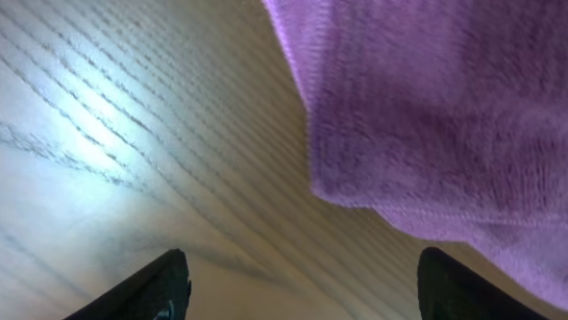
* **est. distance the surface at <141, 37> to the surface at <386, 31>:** 10.4 cm
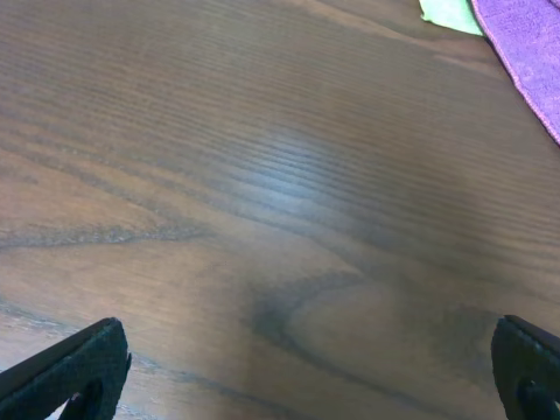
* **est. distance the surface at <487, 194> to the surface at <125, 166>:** 20.5 cm
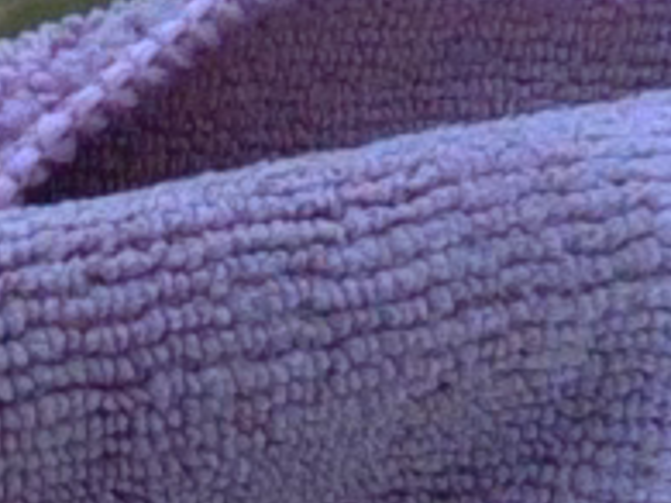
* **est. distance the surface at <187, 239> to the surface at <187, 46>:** 1.8 cm
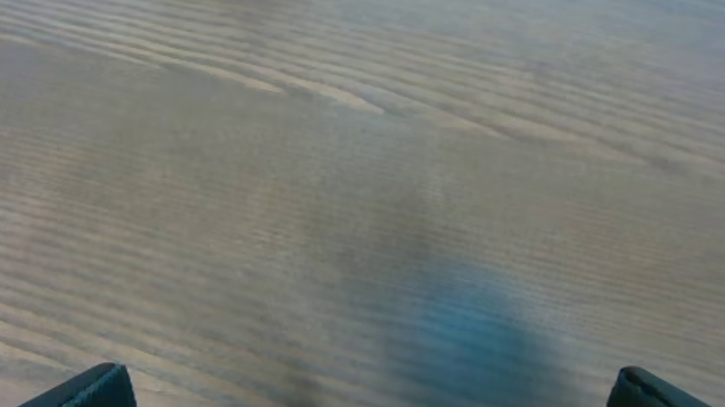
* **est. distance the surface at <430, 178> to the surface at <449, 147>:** 2.8 cm
